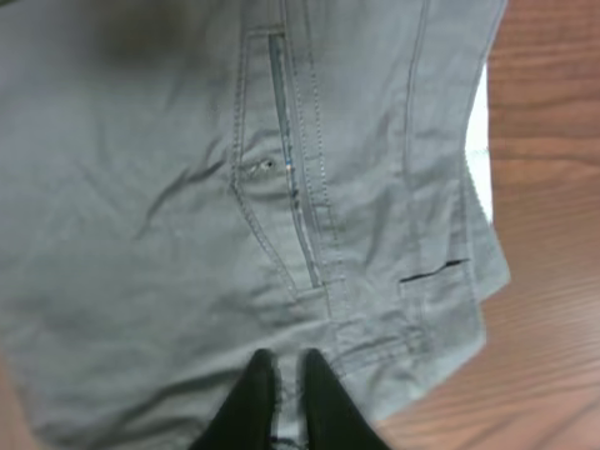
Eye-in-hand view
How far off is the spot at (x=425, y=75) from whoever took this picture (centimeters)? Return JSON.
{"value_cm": 24.7}
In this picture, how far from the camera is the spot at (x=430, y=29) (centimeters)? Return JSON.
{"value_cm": 24.2}
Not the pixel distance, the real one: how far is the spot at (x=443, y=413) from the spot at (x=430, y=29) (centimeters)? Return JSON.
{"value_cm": 26.5}
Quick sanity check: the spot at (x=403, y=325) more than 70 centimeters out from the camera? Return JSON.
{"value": false}
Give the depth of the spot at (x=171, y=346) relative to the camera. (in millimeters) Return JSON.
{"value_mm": 238}
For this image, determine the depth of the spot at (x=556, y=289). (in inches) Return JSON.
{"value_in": 12.2}
